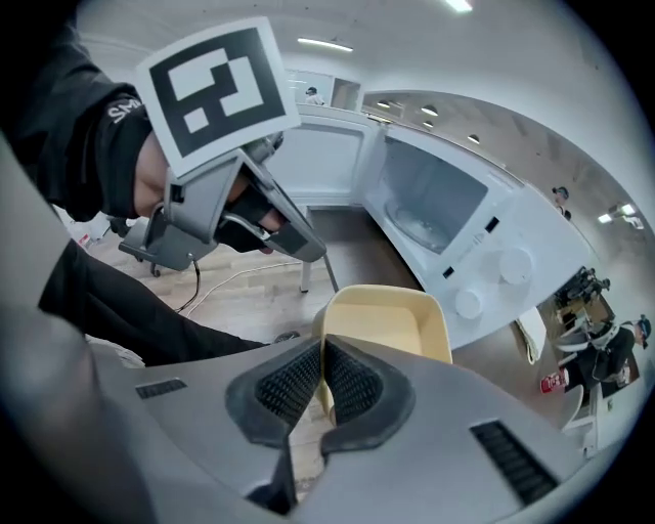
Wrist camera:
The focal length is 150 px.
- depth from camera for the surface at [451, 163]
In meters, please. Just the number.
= 0.178
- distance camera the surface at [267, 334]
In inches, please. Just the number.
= 34.1
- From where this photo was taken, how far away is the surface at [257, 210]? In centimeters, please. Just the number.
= 9.6
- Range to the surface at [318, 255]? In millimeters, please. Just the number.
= 156
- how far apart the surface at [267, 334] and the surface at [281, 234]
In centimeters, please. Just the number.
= 95.1
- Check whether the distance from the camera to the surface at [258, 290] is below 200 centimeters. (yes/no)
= yes
